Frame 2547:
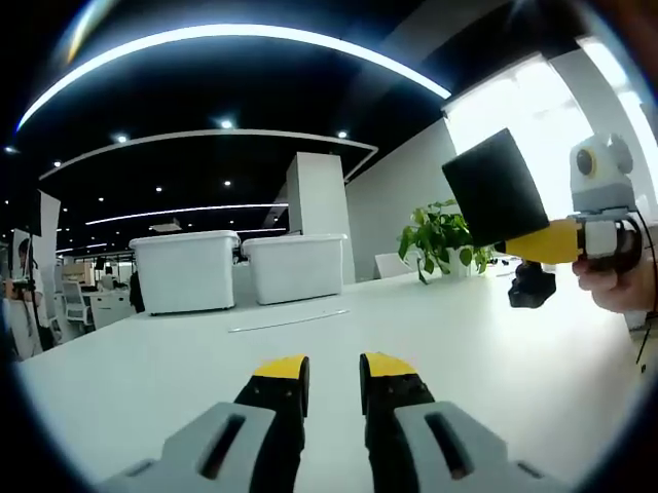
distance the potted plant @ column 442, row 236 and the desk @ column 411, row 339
Roughly 57 centimeters
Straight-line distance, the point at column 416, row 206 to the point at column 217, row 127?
Roughly 309 centimeters
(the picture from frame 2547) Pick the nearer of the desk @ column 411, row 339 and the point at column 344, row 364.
The point at column 344, row 364
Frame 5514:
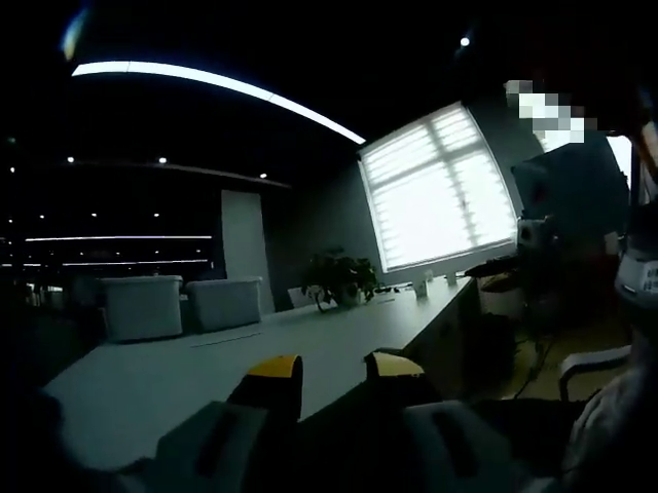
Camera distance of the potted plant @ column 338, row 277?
Roughly 116 centimeters
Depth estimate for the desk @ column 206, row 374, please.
Roughly 31 centimeters
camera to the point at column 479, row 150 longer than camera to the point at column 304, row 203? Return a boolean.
False
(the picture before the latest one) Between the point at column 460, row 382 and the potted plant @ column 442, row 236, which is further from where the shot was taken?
The potted plant @ column 442, row 236
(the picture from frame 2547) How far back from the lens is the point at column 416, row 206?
Roughly 304 centimeters
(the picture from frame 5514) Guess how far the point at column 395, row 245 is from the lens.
Roughly 266 centimeters
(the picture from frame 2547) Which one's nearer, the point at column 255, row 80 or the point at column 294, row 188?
The point at column 255, row 80
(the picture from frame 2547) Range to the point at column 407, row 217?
Roughly 323 centimeters
